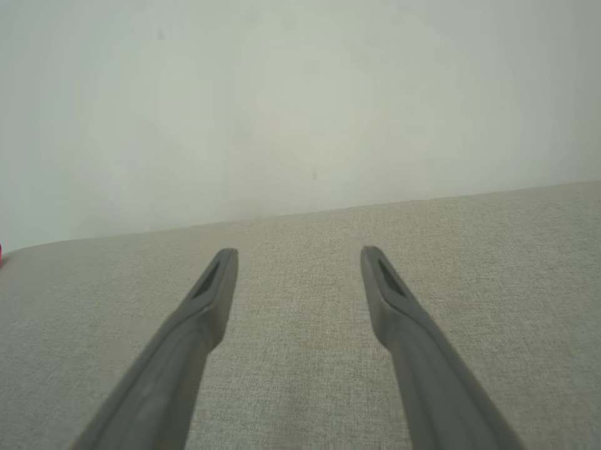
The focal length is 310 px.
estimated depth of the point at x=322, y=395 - 15.4 centimetres
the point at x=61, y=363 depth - 21.6 centimetres
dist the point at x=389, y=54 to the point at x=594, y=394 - 43.6 centimetres
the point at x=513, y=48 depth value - 39.9 centimetres
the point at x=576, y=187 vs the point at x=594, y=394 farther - the point at x=576, y=187
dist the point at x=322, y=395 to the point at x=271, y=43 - 46.0 centimetres
